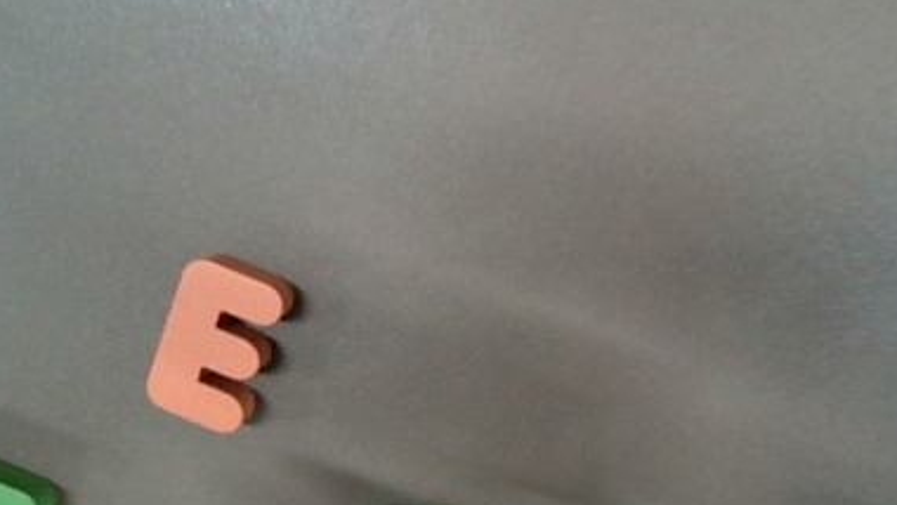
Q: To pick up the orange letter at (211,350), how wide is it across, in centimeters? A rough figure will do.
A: 2
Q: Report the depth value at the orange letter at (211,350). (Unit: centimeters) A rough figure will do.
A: 18
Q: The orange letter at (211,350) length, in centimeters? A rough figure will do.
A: 3
